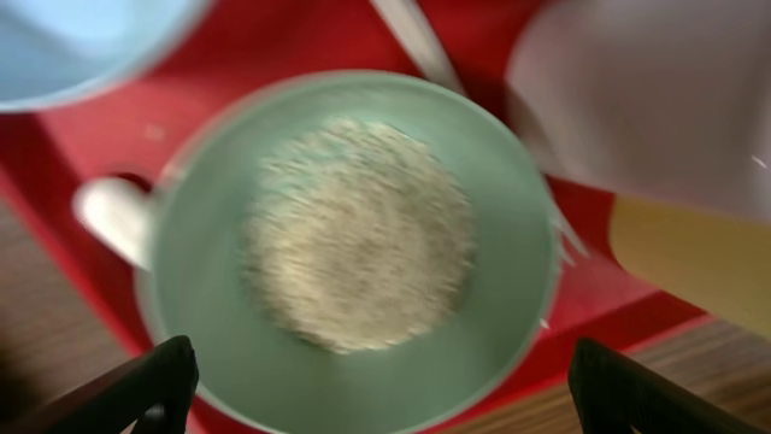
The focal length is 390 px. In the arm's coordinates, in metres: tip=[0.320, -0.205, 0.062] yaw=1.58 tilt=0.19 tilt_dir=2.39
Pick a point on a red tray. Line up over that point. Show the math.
Red tray: pixel (260, 42)
Where the gripper would land: (366, 264)
Error right in the picture ~ -0.032 m
Error up in the picture ~ 0.075 m
Picture right, in the arm's axes = (cos(yaw), sin(yaw)) = (cos(1.58), sin(1.58)) = (-0.009, 1.000)
Picture up, in the arm's axes = (-sin(yaw), cos(yaw)) = (-1.000, -0.009)
Move = error right * picture right + error up * picture up = -0.032 * (-0.009, 1.000) + 0.075 * (-1.000, -0.009) = (-0.075, -0.033) m
Goal = tip + move = (0.320, -0.205) + (-0.075, -0.033) = (0.245, -0.238) m
Distance to move = sqrt((-0.075)**2 + (-0.033)**2) = 0.082 m
Already lined up (within 0.02 m)? 0.082 >= 0.02, so no
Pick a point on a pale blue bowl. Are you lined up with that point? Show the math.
Pale blue bowl: pixel (78, 44)
Where the gripper would land: (366, 264)
Error right in the picture ~ -0.086 m
Error up in the picture ~ 0.074 m
Picture right, in the arm's axes = (cos(yaw), sin(yaw)) = (cos(1.58), sin(1.58)) = (-0.009, 1.000)
Picture up, in the arm's axes = (-sin(yaw), cos(yaw)) = (-1.000, -0.009)
Move = error right * picture right + error up * picture up = -0.086 * (-0.009, 1.000) + 0.074 * (-1.000, -0.009) = (-0.073, -0.087) m
Goal = tip + move = (0.320, -0.205) + (-0.073, -0.087) = (0.247, -0.292) m
Distance to move = sqrt((-0.073)**2 + (-0.087)**2) = 0.114 m
Lined up (within 0.02 m)? 0.114 >= 0.02, so no
